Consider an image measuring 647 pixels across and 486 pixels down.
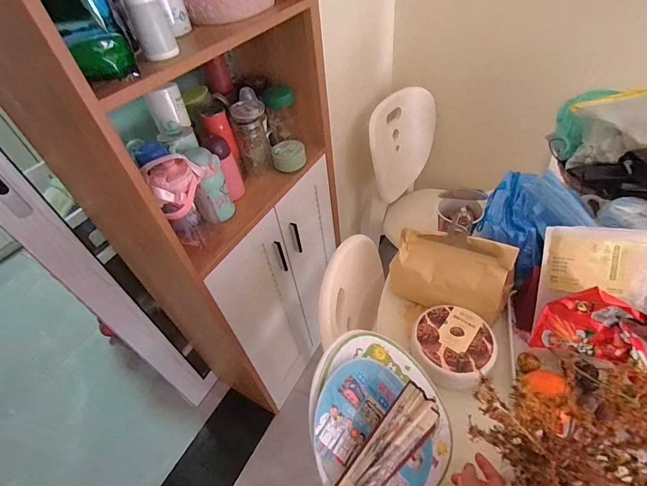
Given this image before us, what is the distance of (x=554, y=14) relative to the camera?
4.001 feet

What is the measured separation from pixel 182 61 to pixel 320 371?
0.53 metres

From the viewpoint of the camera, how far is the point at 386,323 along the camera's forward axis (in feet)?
2.30

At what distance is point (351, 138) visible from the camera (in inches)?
46.24

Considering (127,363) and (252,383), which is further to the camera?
(127,363)

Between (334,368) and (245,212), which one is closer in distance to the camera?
(334,368)

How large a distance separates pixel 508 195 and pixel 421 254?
262 mm

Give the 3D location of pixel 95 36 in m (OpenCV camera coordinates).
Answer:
(-0.306, -0.278, 0.456)

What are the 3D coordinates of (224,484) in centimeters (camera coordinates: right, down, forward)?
(-32.1, 78.5, 110.3)

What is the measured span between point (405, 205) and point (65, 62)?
3.817 feet

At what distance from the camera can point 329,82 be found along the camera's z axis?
96.9 cm

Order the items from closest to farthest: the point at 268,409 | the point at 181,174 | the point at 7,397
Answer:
1. the point at 181,174
2. the point at 268,409
3. the point at 7,397

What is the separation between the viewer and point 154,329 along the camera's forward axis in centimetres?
107.7

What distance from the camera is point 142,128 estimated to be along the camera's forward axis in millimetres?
768

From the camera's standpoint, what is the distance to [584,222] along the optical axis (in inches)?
23.67

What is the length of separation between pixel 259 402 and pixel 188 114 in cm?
97.6

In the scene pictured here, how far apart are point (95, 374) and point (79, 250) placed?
2.959 ft

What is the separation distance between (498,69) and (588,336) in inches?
48.69

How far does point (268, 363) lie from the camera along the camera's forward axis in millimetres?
1170

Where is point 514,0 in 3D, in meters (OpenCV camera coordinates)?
(0.692, -0.876, 1.229)

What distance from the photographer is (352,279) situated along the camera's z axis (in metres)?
0.72

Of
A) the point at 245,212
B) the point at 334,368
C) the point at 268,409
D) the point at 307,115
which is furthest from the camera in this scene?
the point at 268,409

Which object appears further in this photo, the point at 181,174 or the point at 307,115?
the point at 307,115
